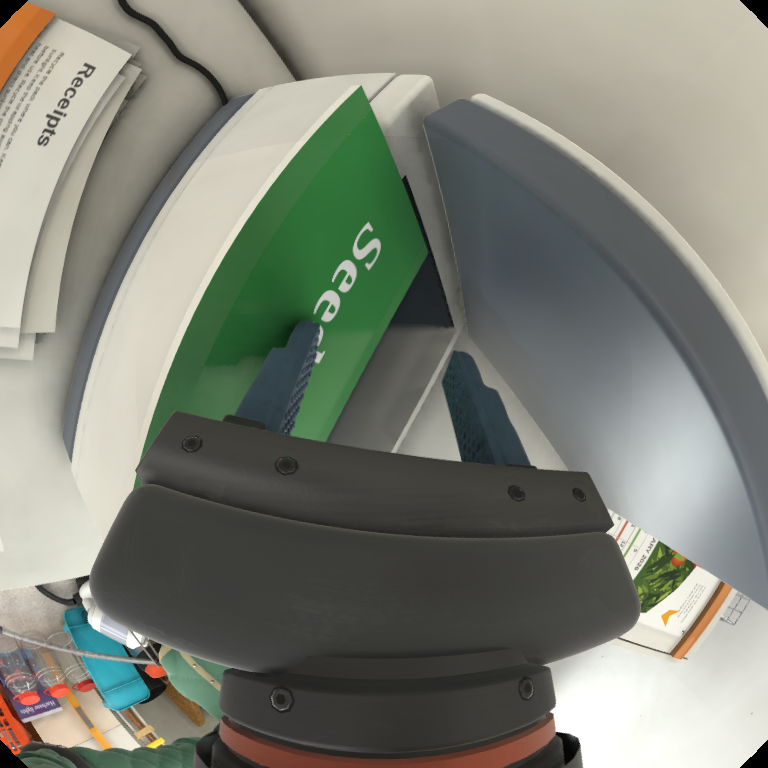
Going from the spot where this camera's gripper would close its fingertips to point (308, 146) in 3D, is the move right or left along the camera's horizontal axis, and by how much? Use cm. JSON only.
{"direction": "left", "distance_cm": 2.8}

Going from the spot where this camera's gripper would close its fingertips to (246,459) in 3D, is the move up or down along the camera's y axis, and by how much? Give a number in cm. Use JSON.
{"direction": "down", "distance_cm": 2.9}

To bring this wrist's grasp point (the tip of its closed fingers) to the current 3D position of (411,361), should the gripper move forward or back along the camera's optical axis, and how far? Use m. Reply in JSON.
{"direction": "forward", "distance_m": 0.184}

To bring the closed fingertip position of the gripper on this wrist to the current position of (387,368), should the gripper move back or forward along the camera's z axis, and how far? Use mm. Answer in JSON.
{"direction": "forward", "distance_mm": 132}

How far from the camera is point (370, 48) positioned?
17.4 centimetres

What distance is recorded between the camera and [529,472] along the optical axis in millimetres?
71

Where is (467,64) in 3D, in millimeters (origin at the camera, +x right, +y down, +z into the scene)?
(70, -268, 160)

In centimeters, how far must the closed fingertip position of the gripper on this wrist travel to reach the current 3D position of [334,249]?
5.5

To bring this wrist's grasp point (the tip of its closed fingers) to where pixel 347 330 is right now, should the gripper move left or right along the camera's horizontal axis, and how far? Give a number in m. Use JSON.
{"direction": "left", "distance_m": 0.022}

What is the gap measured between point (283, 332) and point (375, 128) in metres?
0.10

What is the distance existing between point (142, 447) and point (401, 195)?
17.7 cm

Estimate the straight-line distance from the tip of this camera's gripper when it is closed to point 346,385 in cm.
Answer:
7.2

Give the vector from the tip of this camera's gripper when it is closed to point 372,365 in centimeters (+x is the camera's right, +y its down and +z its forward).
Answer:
(-0.9, 0.0, 9.9)

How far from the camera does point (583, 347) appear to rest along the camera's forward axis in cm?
15.1

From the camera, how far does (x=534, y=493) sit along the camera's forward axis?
2.58 inches

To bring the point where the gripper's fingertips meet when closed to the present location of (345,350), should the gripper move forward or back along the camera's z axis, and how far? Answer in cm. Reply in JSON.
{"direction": "forward", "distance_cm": 4.0}

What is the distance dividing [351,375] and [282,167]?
14.6 centimetres

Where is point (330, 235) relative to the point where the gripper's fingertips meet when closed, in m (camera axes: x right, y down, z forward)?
(-0.024, -0.052, -0.023)

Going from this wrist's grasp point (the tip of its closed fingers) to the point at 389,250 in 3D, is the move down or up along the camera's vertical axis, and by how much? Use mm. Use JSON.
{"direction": "up", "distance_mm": 66}

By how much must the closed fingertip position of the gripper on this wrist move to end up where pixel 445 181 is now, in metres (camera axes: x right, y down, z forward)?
(0.036, -0.104, 0.004)
